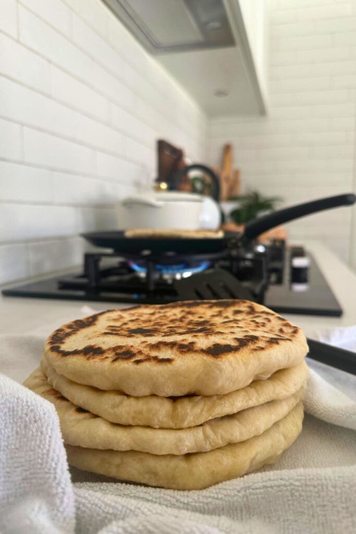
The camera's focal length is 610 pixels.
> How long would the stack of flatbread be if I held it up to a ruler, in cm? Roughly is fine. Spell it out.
Seventeen centimetres
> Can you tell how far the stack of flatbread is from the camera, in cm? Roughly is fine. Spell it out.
Thirty-eight centimetres
